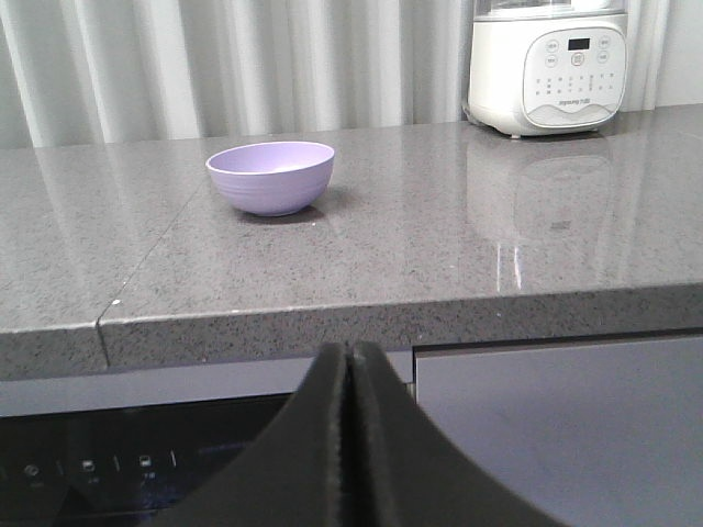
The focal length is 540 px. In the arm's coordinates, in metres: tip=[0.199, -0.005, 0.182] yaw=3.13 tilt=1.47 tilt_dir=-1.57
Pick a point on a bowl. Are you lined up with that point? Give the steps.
Bowl: pixel (275, 178)
Going straight down, the gripper lands: below the picture
Offset right in the picture ~ -0.075 m
Offset up in the picture ~ 0.389 m
Picture right, in the arm's axes = (cos(yaw), sin(yaw)) = (cos(3.13), sin(3.13)) = (-1.000, 0.012)
Picture up, in the arm's axes = (-sin(yaw), cos(yaw)) = (-0.012, -1.000)
Move = offset right * picture right + offset up * picture up = -0.075 * (-1.000, 0.012) + 0.389 * (-0.012, -1.000) = (0.070, -0.390) m
New position = tip + move = (0.199, -0.005) + (0.070, -0.390) = (0.269, -0.395) m
Distance to move = sqrt(0.070**2 + (-0.390)**2) = 0.396 m
Lined up (within 0.02 m)? 0.396 >= 0.02, so no
